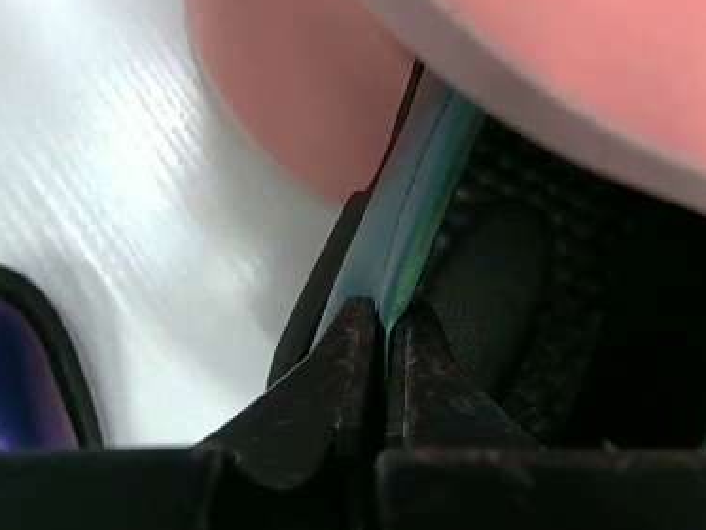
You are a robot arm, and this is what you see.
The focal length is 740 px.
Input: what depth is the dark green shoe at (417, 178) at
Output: About 129 mm.
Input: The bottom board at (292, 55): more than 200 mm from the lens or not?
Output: Yes.
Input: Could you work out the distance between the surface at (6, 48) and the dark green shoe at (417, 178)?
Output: About 182 mm apart.
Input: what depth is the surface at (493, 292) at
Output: I'd say 199 mm.
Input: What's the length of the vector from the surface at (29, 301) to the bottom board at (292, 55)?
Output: approx 110 mm
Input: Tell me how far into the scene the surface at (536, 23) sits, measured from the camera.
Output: 83 mm, roughly.
